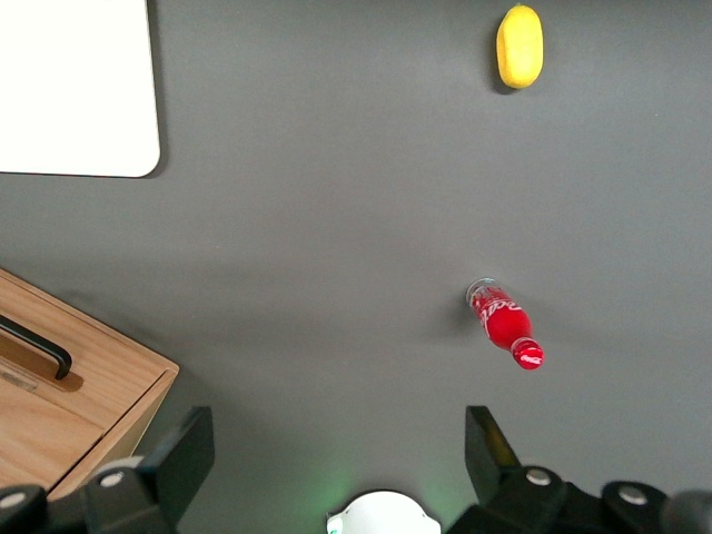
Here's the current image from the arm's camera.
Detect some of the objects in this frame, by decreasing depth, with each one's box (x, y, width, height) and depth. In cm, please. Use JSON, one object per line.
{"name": "white plastic device", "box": [0, 0, 160, 177], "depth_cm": 52.5}
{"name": "red soda bottle", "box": [466, 278, 79, 92], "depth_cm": 47.5}
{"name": "yellow mango", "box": [496, 4, 47, 85], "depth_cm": 46.9}
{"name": "wooden drawer cabinet", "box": [0, 270, 178, 228], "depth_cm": 43.5}

